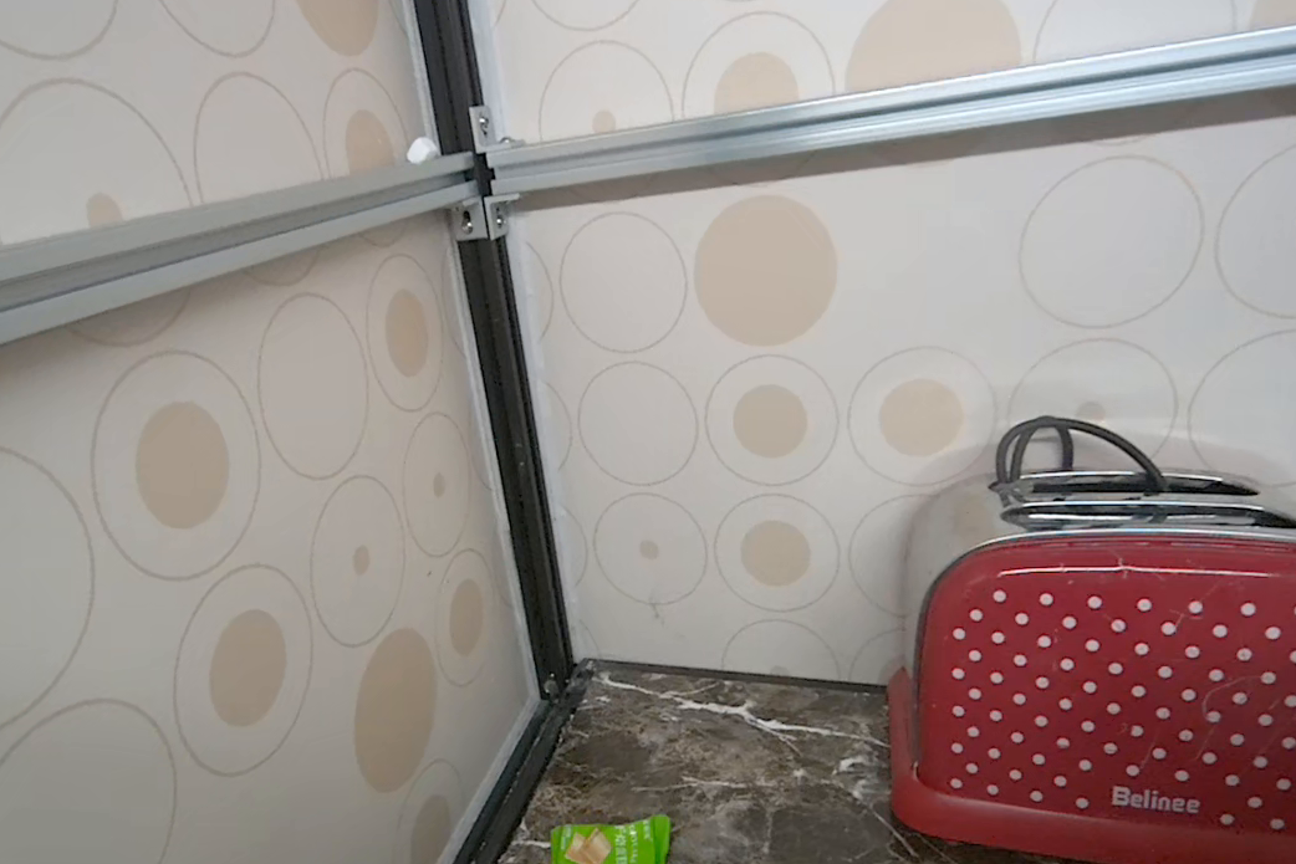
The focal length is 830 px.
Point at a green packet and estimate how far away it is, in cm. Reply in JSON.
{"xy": [592, 854], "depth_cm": 55.7}
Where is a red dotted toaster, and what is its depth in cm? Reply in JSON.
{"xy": [1156, 699], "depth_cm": 46.6}
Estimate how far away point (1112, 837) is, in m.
0.49
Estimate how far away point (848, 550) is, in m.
0.69
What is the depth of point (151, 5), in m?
0.39
